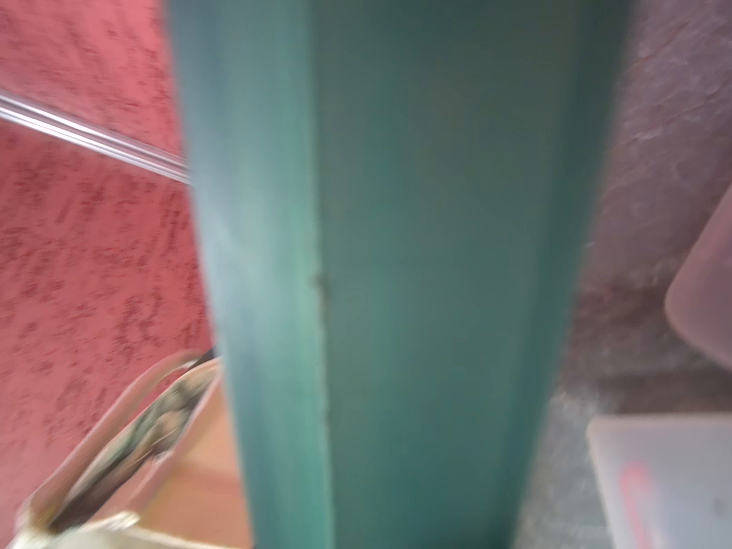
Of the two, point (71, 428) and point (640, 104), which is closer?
point (640, 104)

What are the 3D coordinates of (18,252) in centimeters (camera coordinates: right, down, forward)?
(-58.3, -3.4, 52.5)

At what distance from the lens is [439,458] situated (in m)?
0.065

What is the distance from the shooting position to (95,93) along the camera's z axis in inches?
19.28

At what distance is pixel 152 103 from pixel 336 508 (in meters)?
0.624

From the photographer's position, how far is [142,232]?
0.619m

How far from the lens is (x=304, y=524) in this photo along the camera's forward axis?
0.206 feet

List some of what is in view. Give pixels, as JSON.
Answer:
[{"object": "case", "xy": [412, 284]}]

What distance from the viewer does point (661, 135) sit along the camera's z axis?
17.3 cm

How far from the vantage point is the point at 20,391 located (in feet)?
1.653

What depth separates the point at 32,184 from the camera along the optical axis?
54.6 cm

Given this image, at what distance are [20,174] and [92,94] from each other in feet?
0.644

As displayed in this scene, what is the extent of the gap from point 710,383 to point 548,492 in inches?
3.99

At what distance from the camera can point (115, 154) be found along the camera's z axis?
0.605 metres

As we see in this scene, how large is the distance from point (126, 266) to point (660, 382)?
0.756m

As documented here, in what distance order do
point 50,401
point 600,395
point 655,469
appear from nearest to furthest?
1. point 655,469
2. point 600,395
3. point 50,401

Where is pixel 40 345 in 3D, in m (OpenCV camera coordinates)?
(-0.542, 0.110, 0.523)

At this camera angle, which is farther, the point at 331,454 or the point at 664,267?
the point at 664,267
